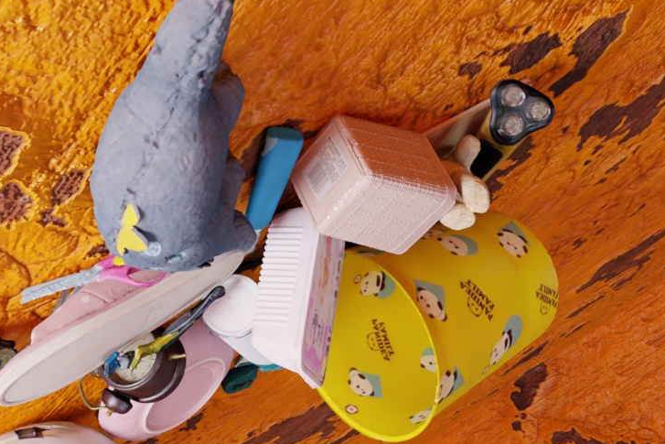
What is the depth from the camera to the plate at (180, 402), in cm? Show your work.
Edges: (118, 438), (223, 341)
Actual size across the view: about 16.8 cm
Apparent size = sqrt((223 - 118)^2 + (438 - 341)^2) = 143 px
Focal length: about 840 px
Depth = focal length * actual size / apparent size = 840 * 16.8 / 143 = 98.7 cm
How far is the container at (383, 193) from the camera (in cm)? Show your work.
Edges: (295, 166), (454, 205)
Actual size across the view: about 14.6 cm
Apparent size = sqrt((454 - 295)^2 + (205 - 166)^2) = 164 px
Depth = focal length * actual size / apparent size = 840 * 14.6 / 164 = 74.8 cm
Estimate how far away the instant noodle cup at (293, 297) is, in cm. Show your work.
Edges: (306, 211), (280, 366)
Actual size across the view: about 15.6 cm
Apparent size = sqrt((306 - 280)^2 + (366 - 211)^2) = 157 px
Depth = focal length * actual size / apparent size = 840 * 15.6 / 157 = 83.5 cm
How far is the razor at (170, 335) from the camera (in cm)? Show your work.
Edges: (103, 371), (225, 293)
Actual size across the view: about 13.8 cm
Apparent size = sqrt((225 - 103)^2 + (371 - 293)^2) = 145 px
Depth = focal length * actual size / apparent size = 840 * 13.8 / 145 = 79.9 cm
